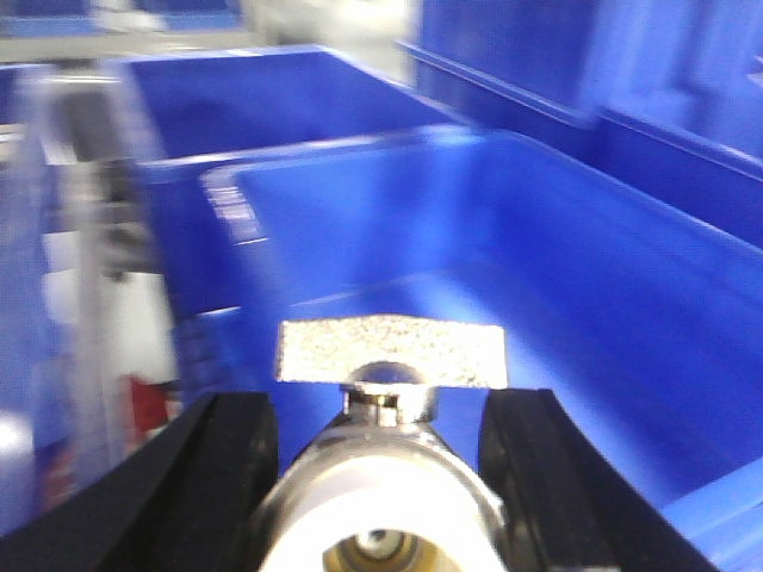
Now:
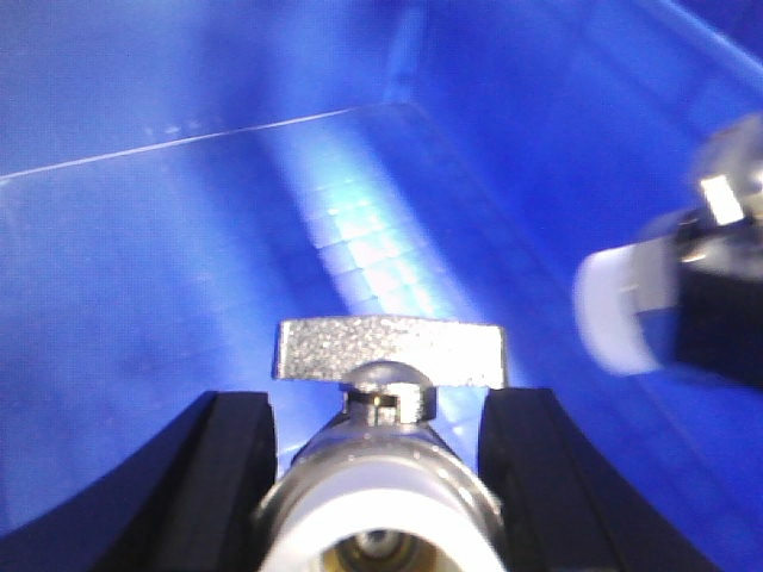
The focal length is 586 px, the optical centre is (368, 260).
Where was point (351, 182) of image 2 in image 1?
[457, 308]
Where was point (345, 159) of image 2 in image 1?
[451, 295]
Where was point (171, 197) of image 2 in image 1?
hidden
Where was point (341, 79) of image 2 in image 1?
[443, 249]
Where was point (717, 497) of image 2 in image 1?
[730, 473]
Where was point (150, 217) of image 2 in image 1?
hidden
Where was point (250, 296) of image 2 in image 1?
hidden
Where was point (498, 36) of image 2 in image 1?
[540, 214]
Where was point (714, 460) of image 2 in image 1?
[723, 450]
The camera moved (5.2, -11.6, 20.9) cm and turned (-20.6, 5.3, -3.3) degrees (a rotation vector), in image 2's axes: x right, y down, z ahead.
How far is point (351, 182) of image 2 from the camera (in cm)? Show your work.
In image 1: (457, 308)
Lens distortion: small
Corrected for the turn = (457, 308) rotated by (20.6, -5.3, 3.3) degrees = (407, 97)
Disparity in y = 97 - 182 = -85 px
Pixels from centre = 97 - 260 = -163 px
Depth = (focal length * move down - pixels from centre * move ahead) / disparity = (586 * (-11.6) - (-163) * 20.9) / (-85) = (-6797.6 - (-3406.7)) / (-85) = -3390.9 / (-85) = 39.9 cm
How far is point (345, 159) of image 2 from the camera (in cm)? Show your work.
In image 1: (451, 295)
Lens distortion: small
Corrected for the turn = (451, 295) rotated by (20.6, -5.3, 3.3) degrees = (402, 83)
Disparity in y = 83 - 159 = -76 px
Pixels from centre = 83 - 260 = -177 px
Depth = (focal length * move down - pixels from centre * move ahead) / disparity = (586 * (-11.6) - (-177) * 20.9) / (-76) = (-6797.6 - (-3699.3)) / (-76) = -3098.3 / (-76) = 40.8 cm
